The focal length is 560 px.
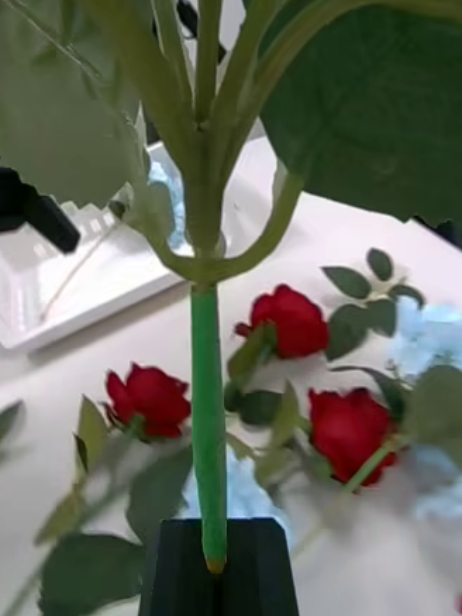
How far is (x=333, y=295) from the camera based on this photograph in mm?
653

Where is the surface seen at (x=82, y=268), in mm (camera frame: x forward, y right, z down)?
(856, -232, -62)

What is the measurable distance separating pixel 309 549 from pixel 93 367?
0.349m

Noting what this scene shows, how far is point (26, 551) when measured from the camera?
50.2cm

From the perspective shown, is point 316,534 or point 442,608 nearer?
point 442,608

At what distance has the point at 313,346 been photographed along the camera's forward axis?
56.2cm

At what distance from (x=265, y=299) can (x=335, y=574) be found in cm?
25.3

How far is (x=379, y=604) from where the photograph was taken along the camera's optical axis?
39.3 cm

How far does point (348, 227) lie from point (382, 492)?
1.288 feet

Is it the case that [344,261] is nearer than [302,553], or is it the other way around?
[302,553]

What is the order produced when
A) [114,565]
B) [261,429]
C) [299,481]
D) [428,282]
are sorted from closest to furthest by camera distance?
1. [114,565]
2. [299,481]
3. [261,429]
4. [428,282]

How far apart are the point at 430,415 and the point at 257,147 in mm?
761

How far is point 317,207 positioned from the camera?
2.667 feet

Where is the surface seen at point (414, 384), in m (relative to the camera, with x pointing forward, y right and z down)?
(0.393, 0.127, 0.052)

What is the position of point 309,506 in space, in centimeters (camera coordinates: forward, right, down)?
(46.0, 6.2, 15.8)

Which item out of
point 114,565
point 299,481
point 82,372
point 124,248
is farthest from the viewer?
point 124,248

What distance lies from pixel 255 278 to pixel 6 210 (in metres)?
0.364

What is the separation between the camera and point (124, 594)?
1.108ft

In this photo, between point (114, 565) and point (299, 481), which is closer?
point (114, 565)

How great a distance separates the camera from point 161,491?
438 mm

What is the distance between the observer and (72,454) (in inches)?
22.70

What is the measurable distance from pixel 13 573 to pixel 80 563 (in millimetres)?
168

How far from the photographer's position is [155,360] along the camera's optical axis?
0.653 m
